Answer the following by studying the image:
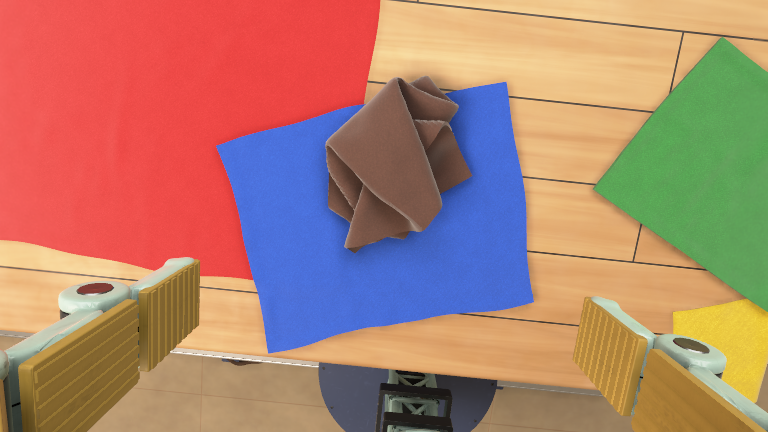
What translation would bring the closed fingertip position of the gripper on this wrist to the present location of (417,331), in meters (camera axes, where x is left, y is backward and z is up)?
(-0.045, -0.410, -0.121)

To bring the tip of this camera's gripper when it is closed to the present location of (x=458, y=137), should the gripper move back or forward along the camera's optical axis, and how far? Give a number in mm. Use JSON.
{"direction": "forward", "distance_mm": 357}

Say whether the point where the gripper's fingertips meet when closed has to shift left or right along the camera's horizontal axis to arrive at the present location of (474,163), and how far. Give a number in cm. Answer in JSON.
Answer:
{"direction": "right", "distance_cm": 11.6}

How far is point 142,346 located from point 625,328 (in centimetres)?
18.3

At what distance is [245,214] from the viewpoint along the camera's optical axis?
576mm

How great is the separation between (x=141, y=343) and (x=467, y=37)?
50.5 cm

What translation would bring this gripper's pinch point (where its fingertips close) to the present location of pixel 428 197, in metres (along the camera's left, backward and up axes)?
(-0.050, -0.313, 0.066)

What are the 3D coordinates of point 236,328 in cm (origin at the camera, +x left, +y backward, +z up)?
(21.1, -61.3, -16.1)

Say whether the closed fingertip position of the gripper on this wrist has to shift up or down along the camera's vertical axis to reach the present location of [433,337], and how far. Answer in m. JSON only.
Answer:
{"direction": "down", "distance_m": 0.130}

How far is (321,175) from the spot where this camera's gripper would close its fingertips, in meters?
0.388

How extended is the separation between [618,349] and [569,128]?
1.474ft

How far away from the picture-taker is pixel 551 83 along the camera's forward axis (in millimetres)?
547

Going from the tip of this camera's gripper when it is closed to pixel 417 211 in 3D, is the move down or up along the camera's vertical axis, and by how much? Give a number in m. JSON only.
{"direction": "up", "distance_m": 0.049}

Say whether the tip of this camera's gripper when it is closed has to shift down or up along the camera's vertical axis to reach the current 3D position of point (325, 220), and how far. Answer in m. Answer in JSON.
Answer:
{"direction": "up", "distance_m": 0.038}

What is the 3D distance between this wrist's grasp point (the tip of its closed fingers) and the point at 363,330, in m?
0.429

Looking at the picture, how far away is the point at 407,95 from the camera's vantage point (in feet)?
1.686

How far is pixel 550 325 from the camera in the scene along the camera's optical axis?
607 mm

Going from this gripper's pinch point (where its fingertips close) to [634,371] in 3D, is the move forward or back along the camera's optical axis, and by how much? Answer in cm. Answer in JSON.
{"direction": "back", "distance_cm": 4.1}

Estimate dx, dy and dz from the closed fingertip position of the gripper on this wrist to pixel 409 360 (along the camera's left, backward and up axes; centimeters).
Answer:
(-3.4, -41.9, -16.5)

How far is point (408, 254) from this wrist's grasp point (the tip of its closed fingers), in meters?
0.387
